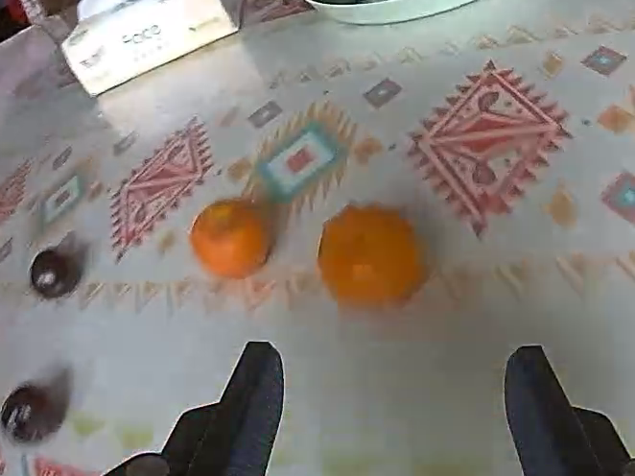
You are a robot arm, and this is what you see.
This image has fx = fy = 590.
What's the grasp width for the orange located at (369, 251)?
Approx. 0.035 m.
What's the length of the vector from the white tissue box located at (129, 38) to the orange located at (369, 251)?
Approx. 0.320 m.
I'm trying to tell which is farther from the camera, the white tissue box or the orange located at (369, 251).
The white tissue box.
